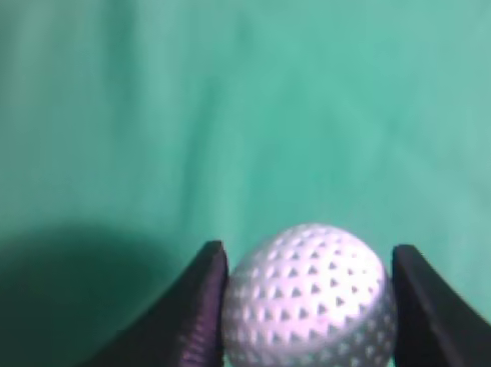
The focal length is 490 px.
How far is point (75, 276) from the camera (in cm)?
23.3
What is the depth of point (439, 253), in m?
0.231
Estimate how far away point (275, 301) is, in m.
0.097
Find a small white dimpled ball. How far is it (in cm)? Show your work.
Position in the image: (309, 306)
Endpoints: (224, 309), (394, 309)
Size in pixels = 394 - 224 = 170 px
True size ≈ 3.4 cm
Depth = focal length * true size / size in pixels = 490 * 3.4 / 170 = 9.8 cm
